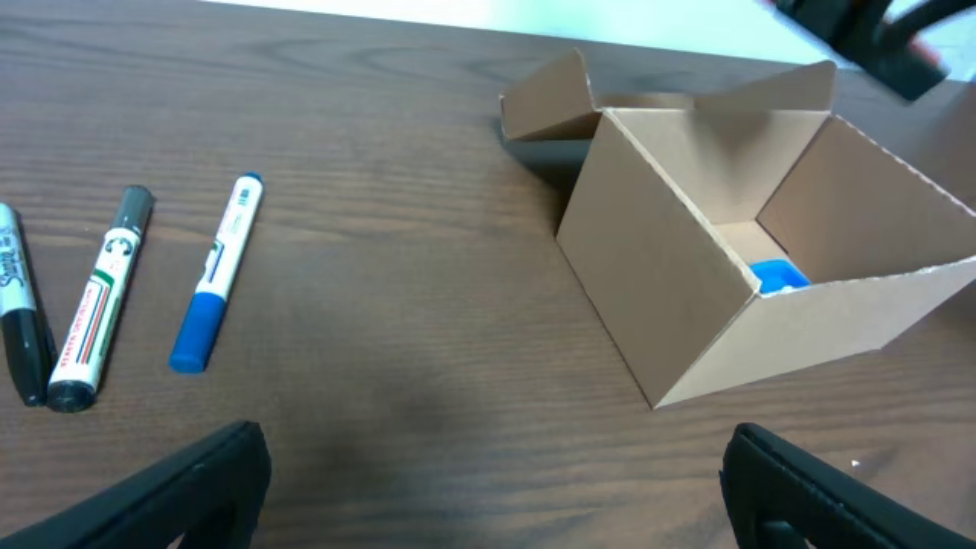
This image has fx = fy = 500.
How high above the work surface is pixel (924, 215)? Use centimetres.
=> 8.6
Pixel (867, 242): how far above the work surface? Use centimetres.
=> 5.3
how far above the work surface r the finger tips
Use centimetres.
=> 13.1
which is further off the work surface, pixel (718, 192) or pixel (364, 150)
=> pixel (718, 192)
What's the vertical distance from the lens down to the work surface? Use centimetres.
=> 22.2
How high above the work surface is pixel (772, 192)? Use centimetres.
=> 3.0
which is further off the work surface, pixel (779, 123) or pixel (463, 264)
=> pixel (779, 123)
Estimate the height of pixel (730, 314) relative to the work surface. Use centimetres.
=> 8.2
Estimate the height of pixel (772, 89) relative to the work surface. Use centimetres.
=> 9.0
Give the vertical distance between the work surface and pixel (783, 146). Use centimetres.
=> 7.1
